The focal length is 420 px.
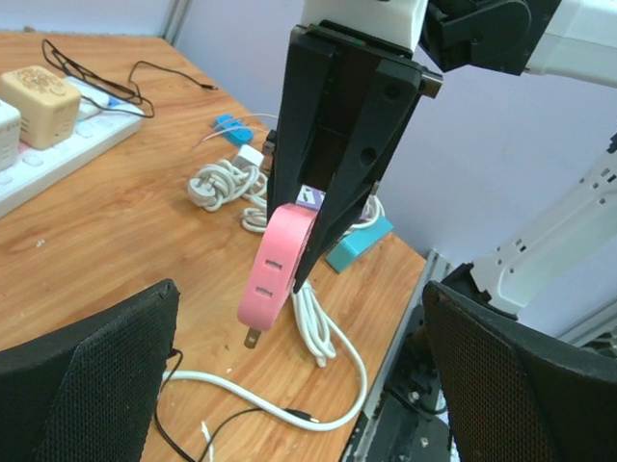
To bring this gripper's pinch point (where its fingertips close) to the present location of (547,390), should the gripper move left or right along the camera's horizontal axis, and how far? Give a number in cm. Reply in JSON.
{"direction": "right", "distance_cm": 4.6}

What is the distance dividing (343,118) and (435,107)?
58.6 centimetres

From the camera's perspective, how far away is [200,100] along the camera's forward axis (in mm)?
760

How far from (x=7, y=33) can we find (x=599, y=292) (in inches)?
41.30

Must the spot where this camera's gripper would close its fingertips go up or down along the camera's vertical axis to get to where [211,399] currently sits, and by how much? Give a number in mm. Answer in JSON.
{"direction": "down", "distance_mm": 134}

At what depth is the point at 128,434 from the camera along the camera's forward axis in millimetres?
106

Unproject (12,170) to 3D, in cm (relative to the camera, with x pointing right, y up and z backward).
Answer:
(-28.6, 5.8, -39.1)

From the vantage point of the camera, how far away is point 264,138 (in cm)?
79.1

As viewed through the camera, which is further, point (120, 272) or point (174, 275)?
point (174, 275)

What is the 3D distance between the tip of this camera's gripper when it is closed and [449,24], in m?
0.195

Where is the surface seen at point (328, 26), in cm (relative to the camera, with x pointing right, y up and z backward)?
(1.0, 10.2, -20.7)

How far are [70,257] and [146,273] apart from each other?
7.3cm

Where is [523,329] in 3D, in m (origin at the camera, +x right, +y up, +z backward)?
(0.051, -0.024, -0.100)

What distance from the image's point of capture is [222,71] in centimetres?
89.2

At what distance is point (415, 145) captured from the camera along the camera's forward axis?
0.790m

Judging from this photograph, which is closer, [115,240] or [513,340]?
[513,340]

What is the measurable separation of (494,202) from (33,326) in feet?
2.392

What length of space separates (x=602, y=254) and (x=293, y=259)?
0.754 meters

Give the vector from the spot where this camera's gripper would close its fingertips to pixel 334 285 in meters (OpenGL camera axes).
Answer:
(0.039, -0.057, -0.442)

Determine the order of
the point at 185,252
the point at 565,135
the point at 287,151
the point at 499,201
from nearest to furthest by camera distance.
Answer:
1. the point at 287,151
2. the point at 185,252
3. the point at 565,135
4. the point at 499,201

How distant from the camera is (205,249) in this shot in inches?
19.87

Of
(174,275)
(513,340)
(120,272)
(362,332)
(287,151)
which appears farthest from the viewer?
(362,332)

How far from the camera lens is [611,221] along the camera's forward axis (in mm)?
400

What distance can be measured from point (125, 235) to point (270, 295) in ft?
1.091

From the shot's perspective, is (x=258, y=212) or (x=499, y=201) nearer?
(x=258, y=212)

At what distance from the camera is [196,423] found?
0.352 m

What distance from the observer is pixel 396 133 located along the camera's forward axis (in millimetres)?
213
